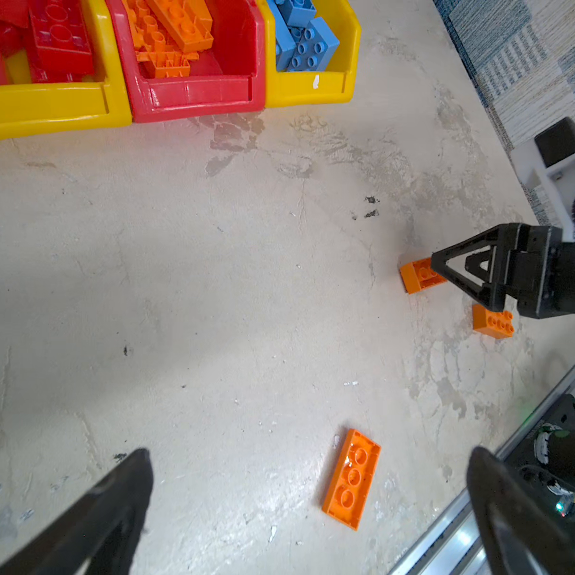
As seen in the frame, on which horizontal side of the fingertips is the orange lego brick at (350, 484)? right
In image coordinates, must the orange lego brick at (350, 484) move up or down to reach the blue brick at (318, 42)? up
